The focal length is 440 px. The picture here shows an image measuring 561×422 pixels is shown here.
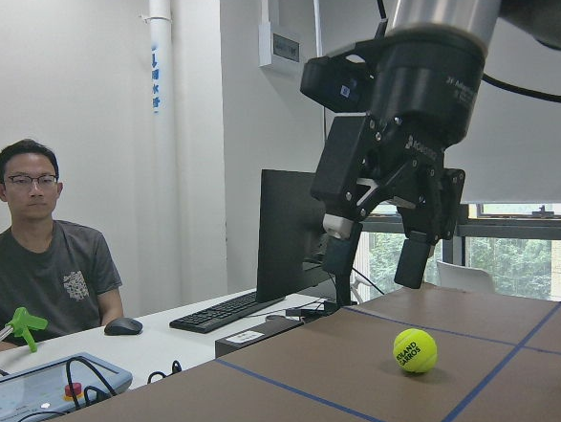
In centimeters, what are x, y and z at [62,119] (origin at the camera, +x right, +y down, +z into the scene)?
(-115.9, -48.8, 238.8)

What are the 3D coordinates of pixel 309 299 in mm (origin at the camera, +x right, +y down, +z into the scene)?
(101, 312, 1551)

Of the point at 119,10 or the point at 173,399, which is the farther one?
the point at 119,10

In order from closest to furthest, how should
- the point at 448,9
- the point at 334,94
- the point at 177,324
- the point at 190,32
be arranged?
the point at 448,9, the point at 334,94, the point at 177,324, the point at 190,32

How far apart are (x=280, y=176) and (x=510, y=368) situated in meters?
0.62

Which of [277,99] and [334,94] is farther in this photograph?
[277,99]

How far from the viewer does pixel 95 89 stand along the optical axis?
98.59 inches

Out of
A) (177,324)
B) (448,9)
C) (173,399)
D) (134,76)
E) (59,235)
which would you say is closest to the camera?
(448,9)

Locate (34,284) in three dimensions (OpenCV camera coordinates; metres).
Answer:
(-0.792, 0.238, 1.440)

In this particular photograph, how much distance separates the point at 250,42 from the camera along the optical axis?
100.47 inches

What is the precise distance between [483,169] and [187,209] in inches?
67.01

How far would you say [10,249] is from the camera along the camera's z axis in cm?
143.1

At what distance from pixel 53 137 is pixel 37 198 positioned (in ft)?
3.66

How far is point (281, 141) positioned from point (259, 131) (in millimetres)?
204

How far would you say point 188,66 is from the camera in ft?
8.27

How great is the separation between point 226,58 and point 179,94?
367mm

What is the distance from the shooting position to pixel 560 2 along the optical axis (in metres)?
0.31

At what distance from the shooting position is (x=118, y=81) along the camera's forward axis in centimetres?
260.2

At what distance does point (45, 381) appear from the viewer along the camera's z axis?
878 millimetres

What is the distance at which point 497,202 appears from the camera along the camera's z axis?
8.079 ft

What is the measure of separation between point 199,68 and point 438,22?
7.624 feet

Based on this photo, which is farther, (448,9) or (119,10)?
(119,10)

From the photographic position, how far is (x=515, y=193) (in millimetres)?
2404
